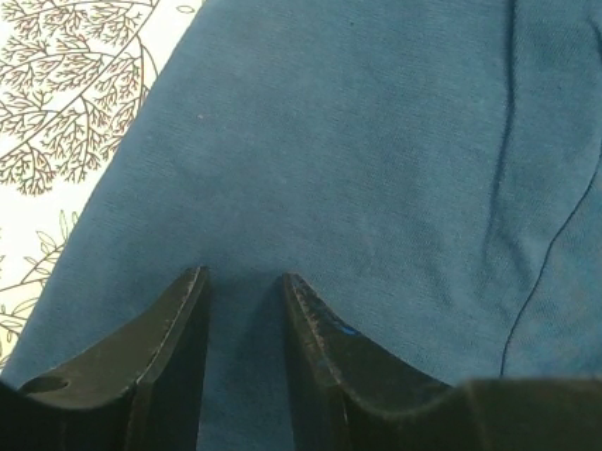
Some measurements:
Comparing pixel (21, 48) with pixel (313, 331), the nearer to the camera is pixel (313, 331).
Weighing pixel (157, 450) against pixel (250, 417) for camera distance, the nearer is pixel (157, 450).
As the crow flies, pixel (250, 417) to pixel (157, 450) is 7.9 centimeters.
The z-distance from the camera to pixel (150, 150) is 14.4 centimeters.
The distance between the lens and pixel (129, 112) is 15.1 centimeters.
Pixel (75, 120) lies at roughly 14.9 centimeters from the camera.
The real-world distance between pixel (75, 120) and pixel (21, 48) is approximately 2.6 centimeters.
